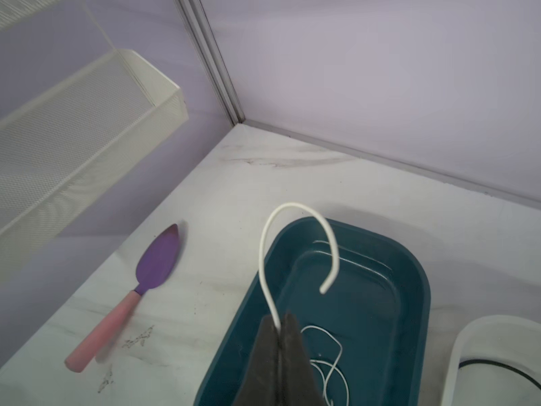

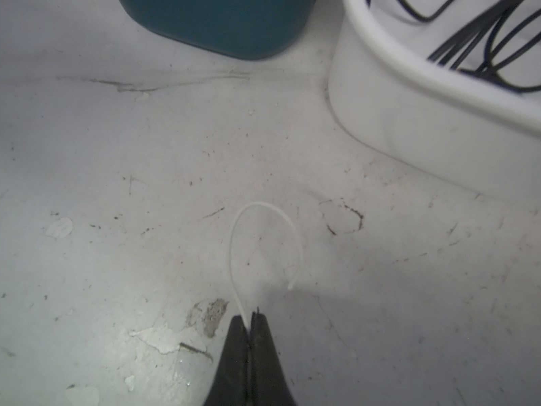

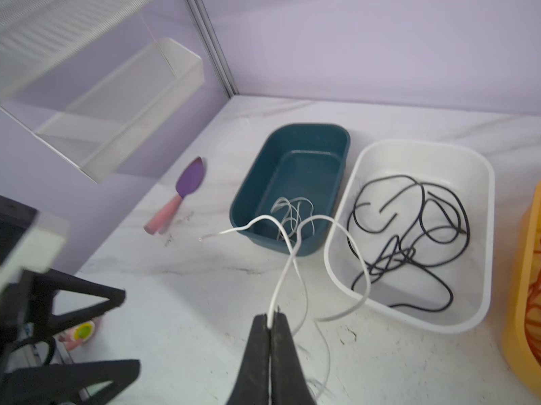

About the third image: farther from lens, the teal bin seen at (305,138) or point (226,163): point (226,163)
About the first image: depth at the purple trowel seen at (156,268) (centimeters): 37.6
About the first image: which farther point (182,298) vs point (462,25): point (182,298)
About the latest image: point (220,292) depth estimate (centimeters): 38.1
